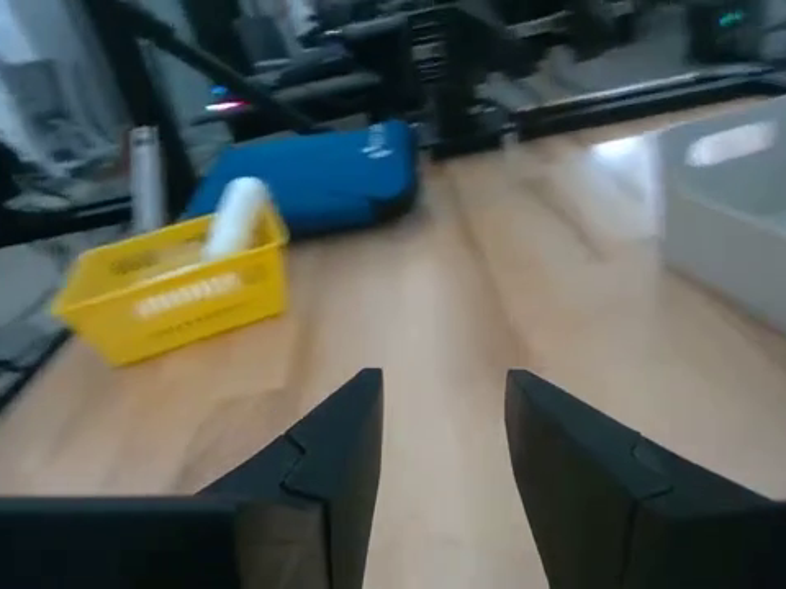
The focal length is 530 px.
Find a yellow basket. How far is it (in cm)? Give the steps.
Location: (179, 280)
Edges: (64, 321), (285, 253)
Size in pixels = sqrt((285 - 64)^2 + (321 - 253)^2) = 231 px
True size ≈ 14.5 cm
Depth = focal length * true size / size in pixels = 530 * 14.5 / 231 = 33.3 cm
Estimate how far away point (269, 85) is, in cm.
101.2
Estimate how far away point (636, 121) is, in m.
0.638
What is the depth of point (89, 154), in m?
3.507
